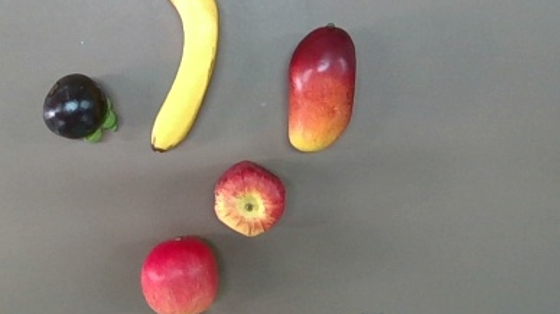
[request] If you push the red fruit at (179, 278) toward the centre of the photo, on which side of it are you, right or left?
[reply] left
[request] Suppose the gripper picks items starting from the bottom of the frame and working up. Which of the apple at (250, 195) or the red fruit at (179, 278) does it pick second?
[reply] the apple
